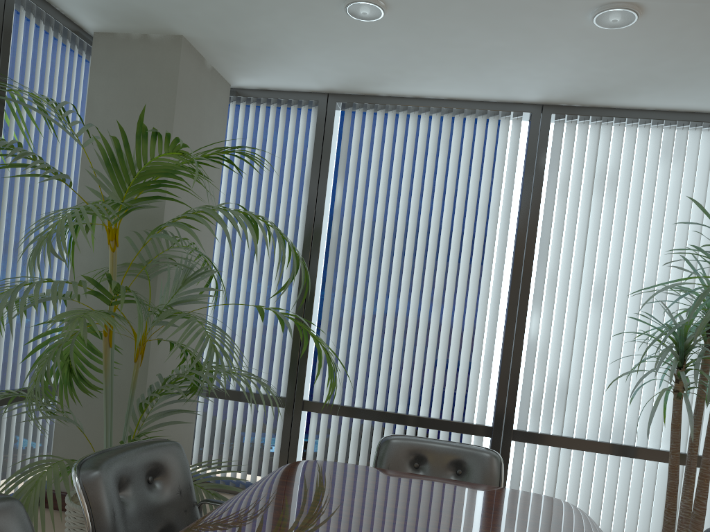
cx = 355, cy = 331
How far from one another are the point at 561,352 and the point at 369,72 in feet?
7.64

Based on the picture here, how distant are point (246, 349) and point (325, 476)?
7.28ft

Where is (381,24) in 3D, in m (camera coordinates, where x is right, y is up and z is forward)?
(0.14, 1.66, 3.32)

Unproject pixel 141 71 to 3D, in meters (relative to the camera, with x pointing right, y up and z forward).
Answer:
(-1.32, 1.61, 3.79)

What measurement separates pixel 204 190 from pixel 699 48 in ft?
10.2

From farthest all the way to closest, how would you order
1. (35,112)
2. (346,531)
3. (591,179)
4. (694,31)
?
1. (591,179)
2. (35,112)
3. (694,31)
4. (346,531)

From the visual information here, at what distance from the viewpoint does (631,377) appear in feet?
13.8

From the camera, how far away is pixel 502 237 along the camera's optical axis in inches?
172

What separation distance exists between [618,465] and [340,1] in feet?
11.2

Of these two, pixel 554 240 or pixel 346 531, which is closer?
pixel 346 531

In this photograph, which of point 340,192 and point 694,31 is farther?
point 340,192

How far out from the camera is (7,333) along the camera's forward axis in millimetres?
3707

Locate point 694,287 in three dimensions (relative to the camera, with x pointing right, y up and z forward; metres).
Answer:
(2.29, 0.30, 4.13)

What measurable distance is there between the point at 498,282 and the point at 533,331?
1.40 feet

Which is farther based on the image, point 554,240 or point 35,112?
point 554,240

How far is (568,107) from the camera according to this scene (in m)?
4.17

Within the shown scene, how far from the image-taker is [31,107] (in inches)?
116

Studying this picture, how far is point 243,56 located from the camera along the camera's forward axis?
13.0 ft

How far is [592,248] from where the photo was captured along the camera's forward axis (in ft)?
14.0

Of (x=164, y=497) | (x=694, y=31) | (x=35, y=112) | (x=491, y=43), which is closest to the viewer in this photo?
(x=164, y=497)

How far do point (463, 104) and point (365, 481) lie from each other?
2.88 metres

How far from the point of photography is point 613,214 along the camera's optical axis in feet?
13.8

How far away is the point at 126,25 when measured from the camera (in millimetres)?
3702
